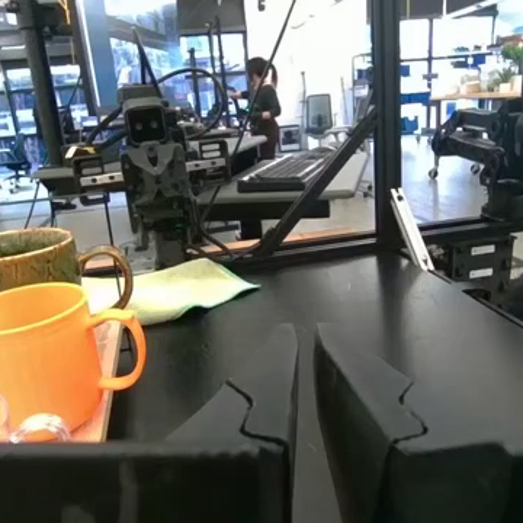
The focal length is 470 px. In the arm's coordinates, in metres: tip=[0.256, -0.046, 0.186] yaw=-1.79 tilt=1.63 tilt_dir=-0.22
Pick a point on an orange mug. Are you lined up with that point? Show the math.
Orange mug: at (47, 365)
Going straight down, the gripper lands: below the image
Gap right in the image ≈ -0.151 m
Gap up in the image ≈ 0.159 m
Image right, in the arm's axes = (cos(yaw), sin(yaw)) = (cos(-1.79), sin(-1.79)) = (-0.217, -0.976)
Image up, in the arm's axes = (-sin(yaw), cos(yaw)) = (0.976, -0.217)
Move = gap right × image right + gap up × image up = -0.151 × (-0.217, -0.976) + 0.159 × (0.976, -0.217) = (0.188, 0.113) m
New position = tip + move = (0.256, -0.046) + (0.188, 0.113) = (0.444, 0.067) m
Length of the move = √(0.188² + 0.113²) = 0.219 m
Lined up (within 0.02 m)? 0.219 ≥ 0.02, so no
